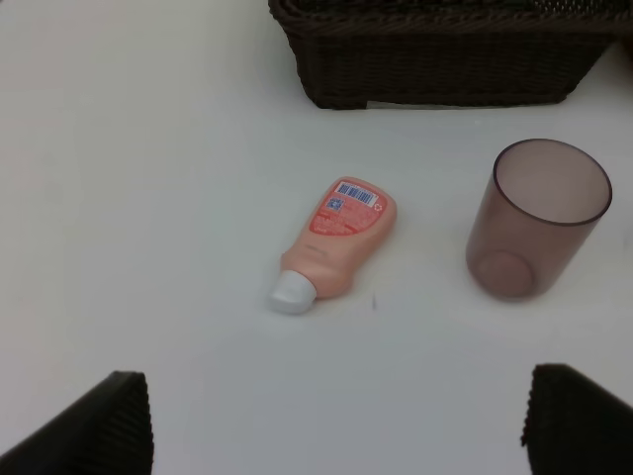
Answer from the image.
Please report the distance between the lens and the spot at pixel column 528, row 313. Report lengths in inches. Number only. 16.6
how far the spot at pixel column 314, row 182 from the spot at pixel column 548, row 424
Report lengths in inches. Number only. 15.2
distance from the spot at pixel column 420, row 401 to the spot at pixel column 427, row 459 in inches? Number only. 1.4
